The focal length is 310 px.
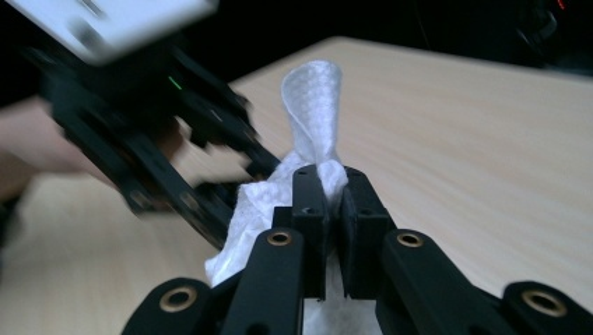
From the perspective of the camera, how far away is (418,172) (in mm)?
279

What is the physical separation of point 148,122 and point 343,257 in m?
0.140

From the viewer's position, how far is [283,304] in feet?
0.165

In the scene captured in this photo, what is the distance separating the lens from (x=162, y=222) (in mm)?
300

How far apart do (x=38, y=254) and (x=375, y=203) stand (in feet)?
1.192

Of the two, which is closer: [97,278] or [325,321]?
[325,321]

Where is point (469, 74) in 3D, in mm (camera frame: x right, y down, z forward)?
(229, -123, 400)

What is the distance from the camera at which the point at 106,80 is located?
0.144 metres

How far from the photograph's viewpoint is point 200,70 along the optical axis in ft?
0.589

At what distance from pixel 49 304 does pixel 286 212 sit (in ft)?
0.913

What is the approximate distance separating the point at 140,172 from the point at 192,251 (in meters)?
0.126

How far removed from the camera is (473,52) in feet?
4.715

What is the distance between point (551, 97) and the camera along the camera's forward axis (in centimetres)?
32.4

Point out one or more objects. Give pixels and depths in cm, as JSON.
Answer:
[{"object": "wipe", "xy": [312, 140], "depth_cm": 10.8}]

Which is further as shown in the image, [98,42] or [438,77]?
[438,77]

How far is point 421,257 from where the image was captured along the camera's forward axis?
6.2 cm

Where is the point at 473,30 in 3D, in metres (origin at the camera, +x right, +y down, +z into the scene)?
(0.813, -0.631, 1.383)

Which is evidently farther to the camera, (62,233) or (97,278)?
(62,233)
